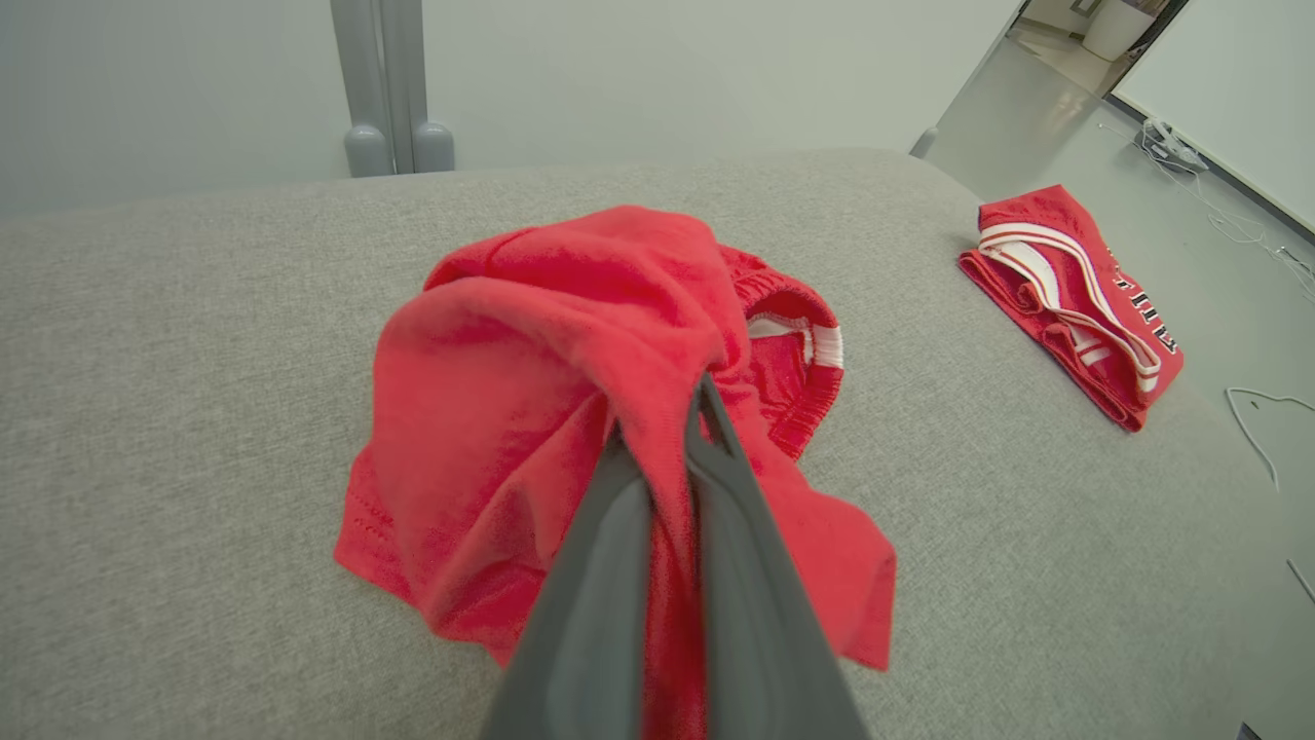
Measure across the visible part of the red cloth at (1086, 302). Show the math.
Real size ≈ 18.5 cm
Edge pixels: (989, 205), (1169, 385)
Apparent size = sqrt((1169 - 989)^2 + (385 - 205)^2) = 255 px
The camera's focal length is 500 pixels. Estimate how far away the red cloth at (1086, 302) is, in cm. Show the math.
Depth = focal length * real size / apparent size = 500 * 18.5 / 255 = 36.3 cm
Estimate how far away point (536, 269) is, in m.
0.119
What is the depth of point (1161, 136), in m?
2.544
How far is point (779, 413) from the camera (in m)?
0.226
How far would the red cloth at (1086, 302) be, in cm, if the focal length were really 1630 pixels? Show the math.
Depth = focal length * real size / apparent size = 1630 * 18.5 / 255 = 118.3 cm
